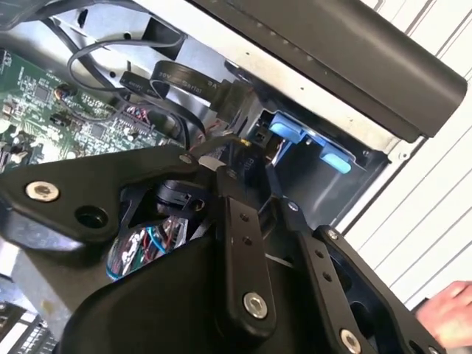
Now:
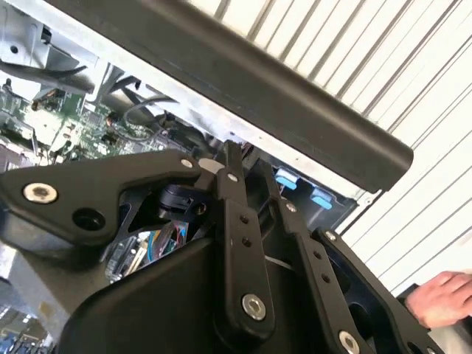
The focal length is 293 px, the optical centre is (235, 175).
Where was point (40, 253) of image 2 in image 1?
on the gripper
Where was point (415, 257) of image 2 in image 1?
[430, 262]
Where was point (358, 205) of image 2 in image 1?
[389, 162]
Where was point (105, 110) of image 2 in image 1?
[55, 83]
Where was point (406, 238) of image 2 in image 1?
[420, 238]
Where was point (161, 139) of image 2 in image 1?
[126, 118]
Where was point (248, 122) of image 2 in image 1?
[229, 28]
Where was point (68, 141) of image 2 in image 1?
[12, 126]
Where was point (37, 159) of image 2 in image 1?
out of view
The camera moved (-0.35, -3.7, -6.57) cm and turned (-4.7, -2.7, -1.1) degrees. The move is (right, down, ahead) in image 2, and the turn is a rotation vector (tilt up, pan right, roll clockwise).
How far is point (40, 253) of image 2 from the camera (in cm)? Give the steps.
Match in image 1: it moves with the camera, so can't triangulate
Depth by eye ≈ 6.4 cm
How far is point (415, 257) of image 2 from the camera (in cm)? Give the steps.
Match in image 1: (430, 262)
Lens distortion: small
Without the rotation = (430, 262) rotated by (4.7, 2.7, 1.1) degrees = (445, 243)
Disparity in x = 445 - 415 = 30 px
Pixels from centre = 445 - 235 = 210 px
Depth = (focal length × move right - pixels from centre × move ahead) / disparity = (293 × (-0.35) - 210 × (-6.57)) / 30 = (-102.55 - (-1379.7)) / 30 = 1277.15 / 30 = 42.6 cm
